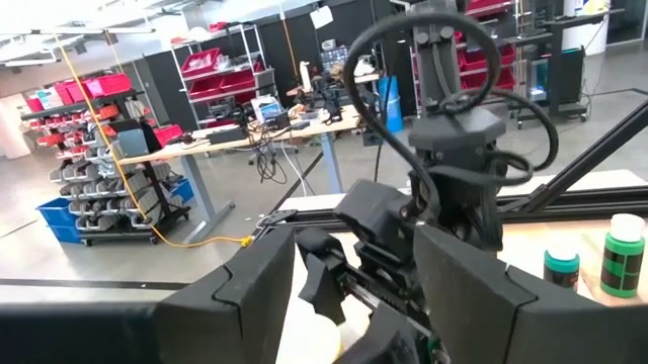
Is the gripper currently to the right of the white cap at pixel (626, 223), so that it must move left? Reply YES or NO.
NO.
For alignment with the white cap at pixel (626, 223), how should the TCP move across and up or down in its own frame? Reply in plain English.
The in-plane displacement from the gripper axis to the white cap at pixel (626, 223) amounts to 0.328 m right and 0.111 m down.
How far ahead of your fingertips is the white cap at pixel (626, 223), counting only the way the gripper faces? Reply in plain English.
The approach depth from the fingertips to the white cap at pixel (626, 223) is about 0.235 m.
